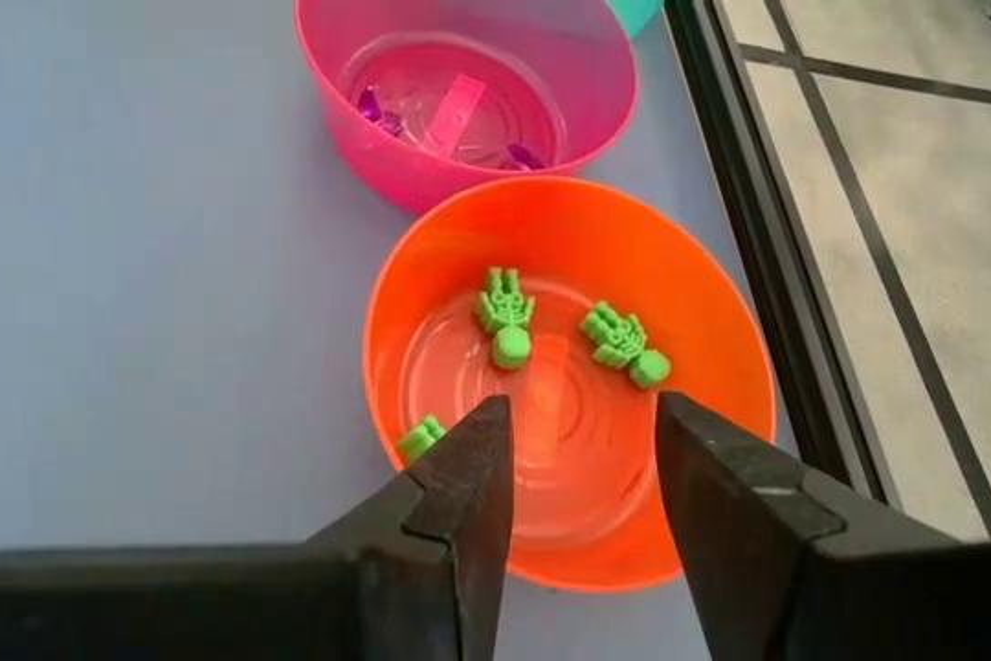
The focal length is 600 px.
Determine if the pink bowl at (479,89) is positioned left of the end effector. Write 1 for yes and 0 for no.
1

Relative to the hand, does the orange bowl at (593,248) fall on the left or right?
right

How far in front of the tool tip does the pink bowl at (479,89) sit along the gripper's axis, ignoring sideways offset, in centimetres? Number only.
17.2

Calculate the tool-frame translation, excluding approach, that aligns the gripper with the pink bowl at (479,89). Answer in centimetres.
left 3.0; up 6.1

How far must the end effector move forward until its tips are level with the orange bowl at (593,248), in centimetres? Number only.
10.5

